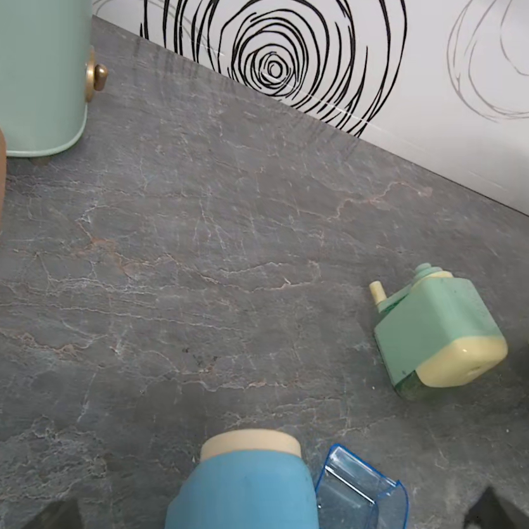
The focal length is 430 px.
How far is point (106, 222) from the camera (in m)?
0.32
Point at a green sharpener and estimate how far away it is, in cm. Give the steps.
Location: (441, 343)
Edges: (379, 347), (486, 308)
Size in the image = √((486 - 379)² + (347 - 308)²) = 114 px
Actual size ≈ 8.5 cm
Distance from the camera = focal length · actual size / size in the image = 430 · 8.5 / 114 = 32.1 cm
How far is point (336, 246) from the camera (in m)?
0.42
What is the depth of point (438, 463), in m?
0.32
